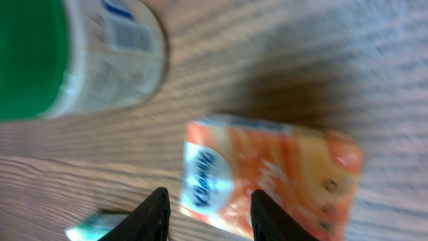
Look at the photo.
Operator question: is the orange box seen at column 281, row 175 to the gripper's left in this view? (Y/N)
N
